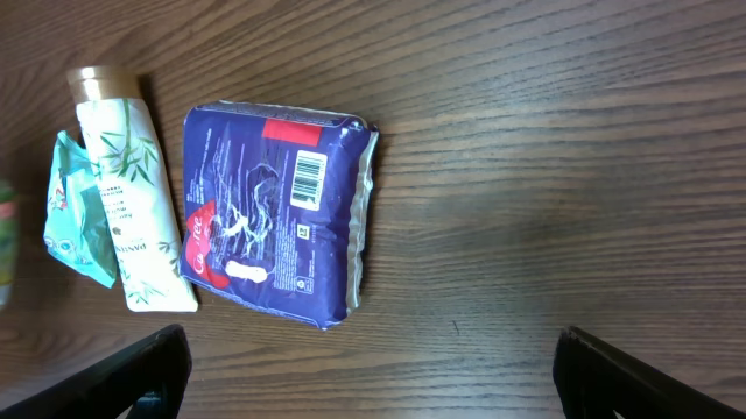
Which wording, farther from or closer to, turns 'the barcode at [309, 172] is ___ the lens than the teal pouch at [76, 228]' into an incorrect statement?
farther from

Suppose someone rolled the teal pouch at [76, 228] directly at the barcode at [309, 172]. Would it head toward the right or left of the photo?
right

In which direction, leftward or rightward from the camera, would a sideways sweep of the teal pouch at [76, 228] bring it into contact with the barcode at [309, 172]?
rightward

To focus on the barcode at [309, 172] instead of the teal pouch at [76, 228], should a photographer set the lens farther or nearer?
nearer

